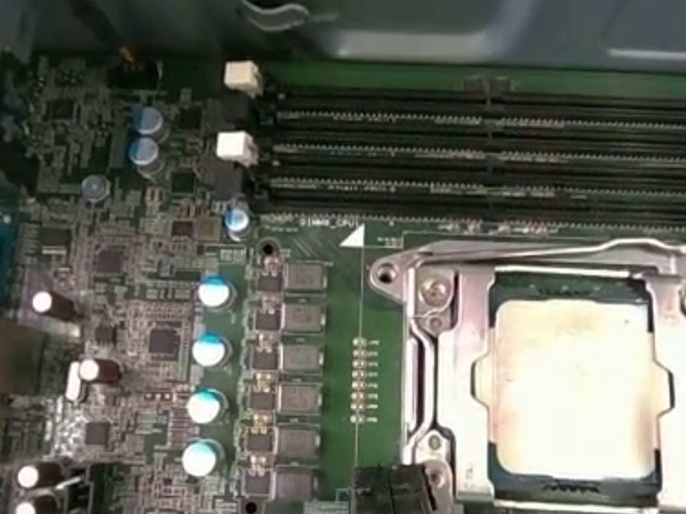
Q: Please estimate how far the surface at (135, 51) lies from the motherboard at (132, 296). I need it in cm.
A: Looks like 7 centimeters.
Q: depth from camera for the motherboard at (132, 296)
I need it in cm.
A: The depth is 20 centimeters.
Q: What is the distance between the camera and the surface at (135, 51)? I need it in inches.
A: Around 8 inches.
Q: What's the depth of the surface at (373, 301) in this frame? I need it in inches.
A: The camera is 8 inches from the surface at (373, 301).
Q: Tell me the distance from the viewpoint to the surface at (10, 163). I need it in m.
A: I'd estimate 0.19 meters.
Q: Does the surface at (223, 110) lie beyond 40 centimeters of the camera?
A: No.
